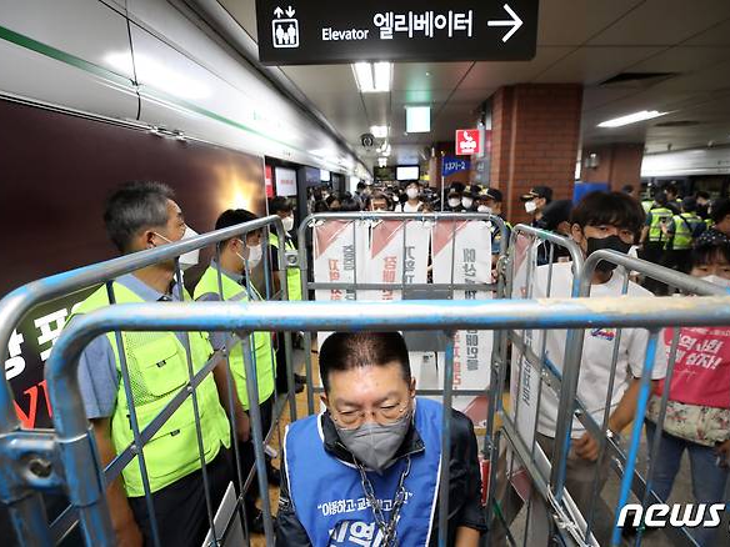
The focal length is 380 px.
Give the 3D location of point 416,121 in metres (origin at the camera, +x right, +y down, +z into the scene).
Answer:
(1.10, -3.19, 8.03)

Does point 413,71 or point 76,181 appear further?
point 413,71

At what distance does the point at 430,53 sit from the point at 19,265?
247cm

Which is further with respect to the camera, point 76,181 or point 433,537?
point 76,181

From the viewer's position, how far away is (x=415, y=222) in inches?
87.0

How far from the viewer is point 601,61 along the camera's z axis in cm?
466

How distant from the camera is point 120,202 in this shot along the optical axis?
5.11 ft

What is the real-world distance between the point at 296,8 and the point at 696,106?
349 inches

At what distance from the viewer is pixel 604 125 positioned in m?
9.96

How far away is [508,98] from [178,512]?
6585mm

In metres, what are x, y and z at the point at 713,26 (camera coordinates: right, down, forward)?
(3.39, -2.40, 3.62)

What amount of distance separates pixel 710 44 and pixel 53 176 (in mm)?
6088

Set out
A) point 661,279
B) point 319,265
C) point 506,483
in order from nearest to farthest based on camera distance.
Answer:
1. point 661,279
2. point 506,483
3. point 319,265

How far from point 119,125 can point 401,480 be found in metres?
2.54

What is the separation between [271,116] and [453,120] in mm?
5546

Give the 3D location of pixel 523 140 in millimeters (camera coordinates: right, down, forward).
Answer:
(2464, -2064, 5877)

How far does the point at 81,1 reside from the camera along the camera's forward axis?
6.95 feet

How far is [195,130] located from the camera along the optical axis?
133 inches

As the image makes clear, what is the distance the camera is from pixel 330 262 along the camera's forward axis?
2.24 m

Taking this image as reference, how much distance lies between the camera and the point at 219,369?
1.88 metres

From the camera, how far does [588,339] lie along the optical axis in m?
1.55

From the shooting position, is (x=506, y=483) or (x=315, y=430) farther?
(x=506, y=483)

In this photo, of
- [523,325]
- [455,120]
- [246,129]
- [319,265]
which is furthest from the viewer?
[455,120]
